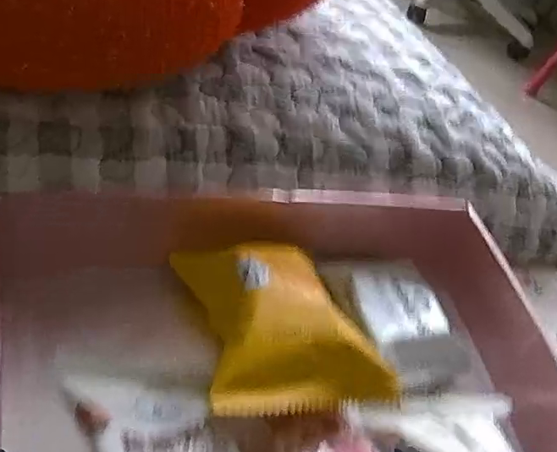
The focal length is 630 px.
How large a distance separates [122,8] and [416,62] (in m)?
0.23

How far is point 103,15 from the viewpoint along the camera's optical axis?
237mm

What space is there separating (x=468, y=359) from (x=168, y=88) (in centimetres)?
20.3

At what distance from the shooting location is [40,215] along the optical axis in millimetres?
268

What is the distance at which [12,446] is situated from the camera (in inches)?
8.58

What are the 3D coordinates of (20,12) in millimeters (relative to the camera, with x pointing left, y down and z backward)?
(99, -88, -225)

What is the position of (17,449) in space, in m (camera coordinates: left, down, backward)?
(0.101, 0.086, -0.218)

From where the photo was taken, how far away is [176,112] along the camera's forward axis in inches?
12.21

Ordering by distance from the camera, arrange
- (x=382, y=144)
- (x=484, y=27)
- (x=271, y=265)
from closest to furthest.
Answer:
(x=271, y=265) < (x=382, y=144) < (x=484, y=27)

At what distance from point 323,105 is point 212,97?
0.200ft

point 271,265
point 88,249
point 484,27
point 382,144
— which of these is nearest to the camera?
point 271,265

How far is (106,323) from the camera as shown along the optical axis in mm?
274

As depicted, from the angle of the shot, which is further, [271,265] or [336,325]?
[271,265]

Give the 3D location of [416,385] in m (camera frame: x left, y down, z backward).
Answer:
(-0.065, 0.072, -0.281)

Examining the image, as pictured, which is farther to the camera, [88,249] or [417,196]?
[417,196]

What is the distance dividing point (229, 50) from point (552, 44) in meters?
1.76

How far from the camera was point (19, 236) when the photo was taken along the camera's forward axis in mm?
269

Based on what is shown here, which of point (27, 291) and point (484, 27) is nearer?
point (27, 291)

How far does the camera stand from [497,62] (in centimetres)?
160.5

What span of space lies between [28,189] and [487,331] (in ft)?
0.79

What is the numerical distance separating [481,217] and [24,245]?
10.09 inches

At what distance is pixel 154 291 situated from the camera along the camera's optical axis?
295 mm

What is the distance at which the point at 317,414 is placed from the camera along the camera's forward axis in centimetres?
23.4
